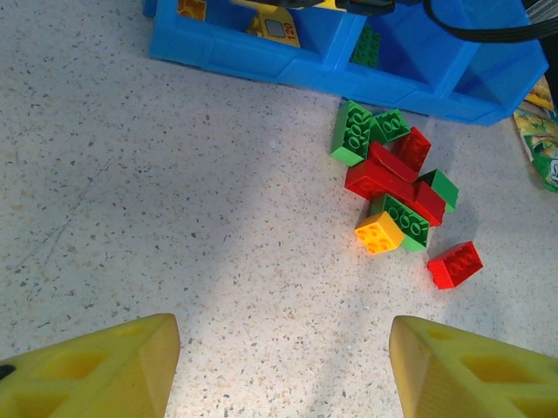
Question: Is the lone red brick @ column 453, row 265 found on the right side of the jaws from the camera's view?
1: No 2: Yes
Answer: 2

Question: hmm, the orange brick @ column 379, row 232... left of my hand or right?
1: left 2: right
Answer: 2

Question: Relative move from jaws to the green brick @ column 366, row 49?
1: 9 centimeters to the right, 6 centimeters down, 37 centimeters forward 2: 9 centimeters to the left, 6 centimeters down, 37 centimeters forward 3: 9 centimeters to the left, 6 centimeters up, 37 centimeters forward 4: 9 centimeters to the right, 6 centimeters up, 37 centimeters forward
Answer: 4

Question: How far in front of the tool tip does the lone red brick @ column 453, row 265 sit along the gripper's axis, ignoring sideways offset?
1: 12 centimeters 2: 23 centimeters
Answer: 2

Question: If the hand keeps moving straight where it points, how far until the fingertips are level with the orange brick @ column 379, row 232?
1: 28 centimeters 2: 20 centimeters 3: 39 centimeters 4: 14 centimeters
Answer: 2

